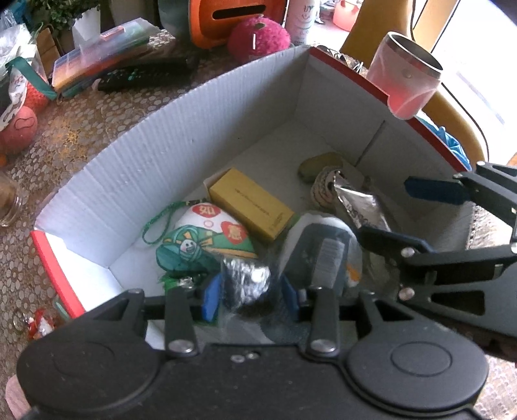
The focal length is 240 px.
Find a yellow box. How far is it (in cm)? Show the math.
Pixel: (250, 203)
Edge pixels: (218, 179), (283, 230)
Span in the image = √((283 − 218)² + (230 − 179)²) = 83 px
Actual span ≈ 7.1 cm
Distance = focal length × actual span ÷ span in the image = 240 × 7.1 ÷ 83 = 20.5 cm
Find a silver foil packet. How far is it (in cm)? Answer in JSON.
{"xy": [359, 206], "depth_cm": 17.3}
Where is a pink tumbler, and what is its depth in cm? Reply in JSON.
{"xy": [407, 74], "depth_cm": 18.8}
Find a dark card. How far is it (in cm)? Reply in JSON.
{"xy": [323, 252], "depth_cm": 14.6}
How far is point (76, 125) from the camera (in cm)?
26.5
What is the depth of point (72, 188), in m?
0.115
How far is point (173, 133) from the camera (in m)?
0.158
